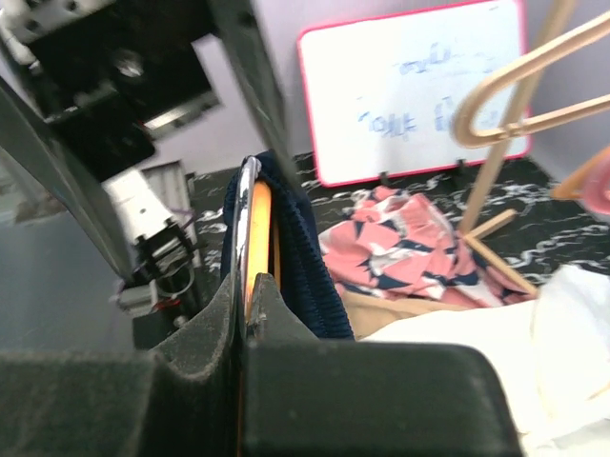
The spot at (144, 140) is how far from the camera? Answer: 23.1 centimeters
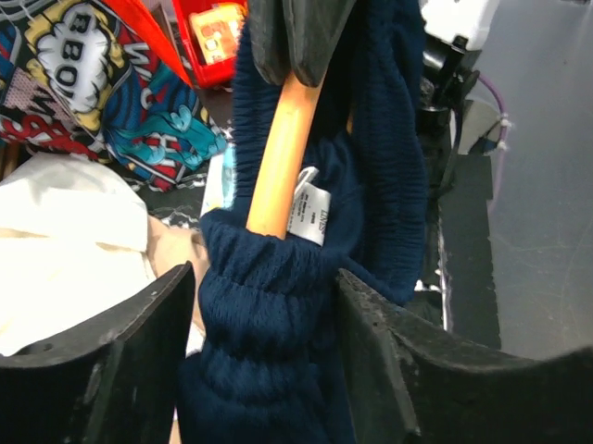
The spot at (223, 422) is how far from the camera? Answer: 10.4 centimeters
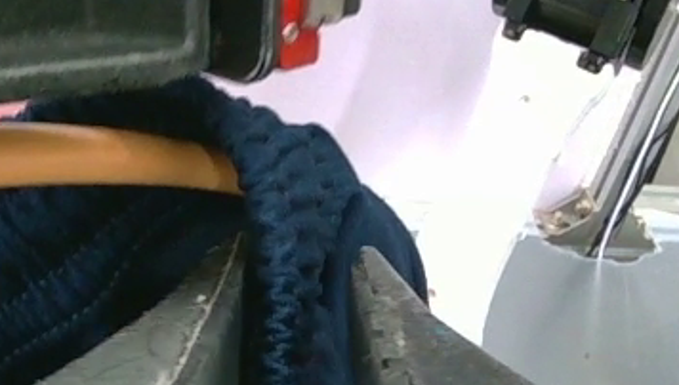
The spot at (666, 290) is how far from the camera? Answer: 77.5 centimeters
